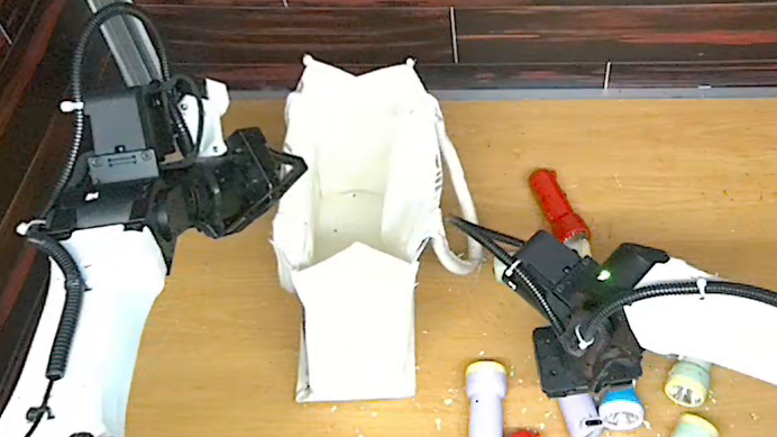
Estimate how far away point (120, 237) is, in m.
0.565
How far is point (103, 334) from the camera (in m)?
0.498
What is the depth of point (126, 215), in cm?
57.4
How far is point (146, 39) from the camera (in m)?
1.174
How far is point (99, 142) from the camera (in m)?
0.629
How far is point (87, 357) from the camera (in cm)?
48.0
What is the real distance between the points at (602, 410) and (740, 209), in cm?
35.2
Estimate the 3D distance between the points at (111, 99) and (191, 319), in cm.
43.7
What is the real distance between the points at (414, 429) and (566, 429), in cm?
16.6
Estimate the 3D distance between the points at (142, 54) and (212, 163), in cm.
51.5
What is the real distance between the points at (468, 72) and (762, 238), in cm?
49.0
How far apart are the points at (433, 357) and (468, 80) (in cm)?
44.8
